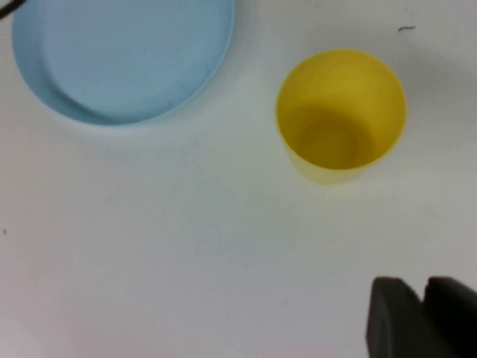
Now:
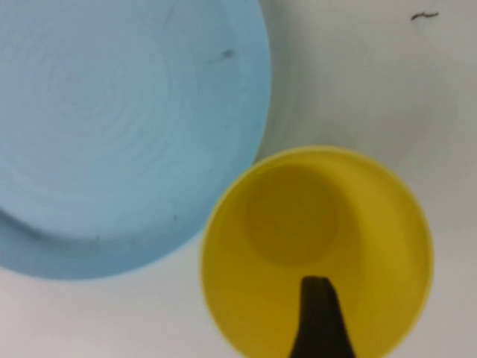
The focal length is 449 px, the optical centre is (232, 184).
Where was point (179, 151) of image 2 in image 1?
[253, 120]
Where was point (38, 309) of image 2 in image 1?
[150, 228]
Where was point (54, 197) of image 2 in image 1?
[169, 150]
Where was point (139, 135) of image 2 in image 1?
[226, 110]
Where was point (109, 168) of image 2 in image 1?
[206, 131]
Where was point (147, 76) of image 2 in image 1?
[234, 75]
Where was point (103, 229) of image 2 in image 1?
[199, 171]
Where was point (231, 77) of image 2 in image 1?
[288, 71]
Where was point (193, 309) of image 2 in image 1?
[260, 229]
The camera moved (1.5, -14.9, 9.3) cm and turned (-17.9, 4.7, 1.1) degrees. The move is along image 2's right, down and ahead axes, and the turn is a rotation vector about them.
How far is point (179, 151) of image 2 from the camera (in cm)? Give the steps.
Same point in image 1: (253, 120)
Lens distortion: small
Corrected for the turn = (253, 120) rotated by (17.9, -4.7, -1.1) degrees = (213, -35)
Parallax in y = -35 − 151 = -186 px
Pixels from centre = -35 − 184 = -219 px
Depth = (focal length × move down − pixels from centre × move ahead) ÷ parallax = (449 × (-14.9) − (-219) × 9.3) ÷ (-186) = (-6690.1 − (-2036.7)) ÷ (-186) = -4653.4 ÷ (-186) = 25.0 cm
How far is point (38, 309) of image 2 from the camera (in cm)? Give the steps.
Same point in image 1: (150, 228)
Lens distortion: small
Corrected for the turn = (150, 228) rotated by (17.9, -4.7, -1.1) degrees = (109, 88)
Parallax in y = 88 − 309 = -221 px
Pixels from centre = 88 − 184 = -96 px
Depth = (focal length × move down − pixels from centre × move ahead) ÷ parallax = (449 × (-14.9) − (-96) × 9.3) ÷ (-221) = (-6690.1 − (-892.8)) ÷ (-221) = -5797.3 ÷ (-221) = 26.2 cm
